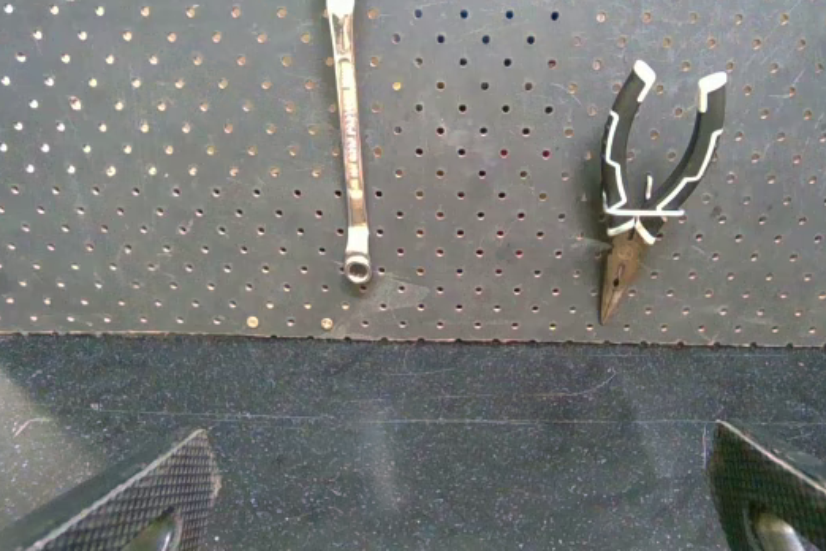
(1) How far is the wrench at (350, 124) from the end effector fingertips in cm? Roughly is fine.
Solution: 25
